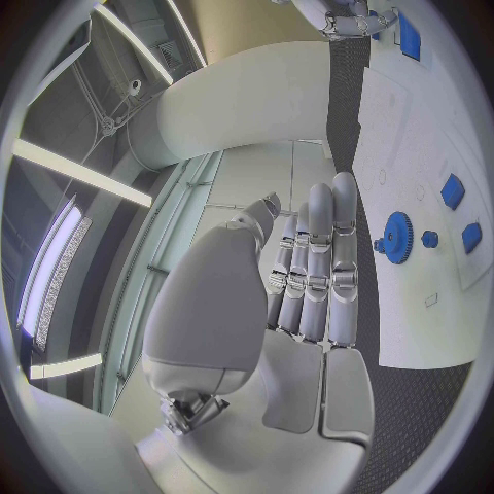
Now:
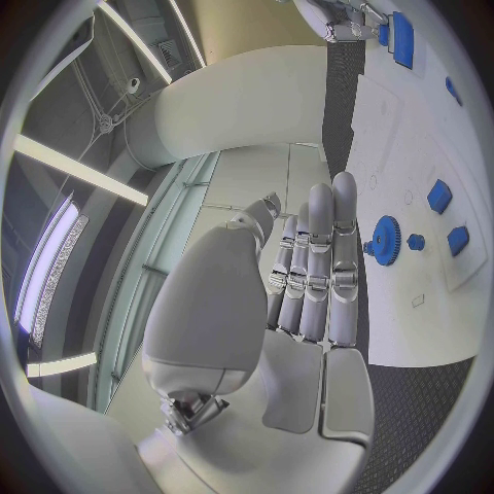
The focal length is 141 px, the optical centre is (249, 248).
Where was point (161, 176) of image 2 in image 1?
[164, 177]
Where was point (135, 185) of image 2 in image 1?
[139, 187]
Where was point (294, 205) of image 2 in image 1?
[297, 203]
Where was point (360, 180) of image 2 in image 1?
[369, 175]
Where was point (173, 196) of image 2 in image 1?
[177, 196]
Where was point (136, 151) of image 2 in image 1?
[139, 153]
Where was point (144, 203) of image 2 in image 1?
[148, 204]
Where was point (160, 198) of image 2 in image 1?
[164, 198]
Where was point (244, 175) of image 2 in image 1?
[248, 174]
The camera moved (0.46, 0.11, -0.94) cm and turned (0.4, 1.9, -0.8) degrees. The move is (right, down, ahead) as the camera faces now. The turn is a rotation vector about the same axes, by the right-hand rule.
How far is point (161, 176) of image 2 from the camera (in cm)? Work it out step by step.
Match in image 1: (164, 177)
Lens distortion: too large to triangulate
Estimated depth: about 147.1 cm
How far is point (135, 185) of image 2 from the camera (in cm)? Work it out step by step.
Match in image 1: (139, 187)
Lens distortion: too large to triangulate
Estimated depth: about 136.8 cm
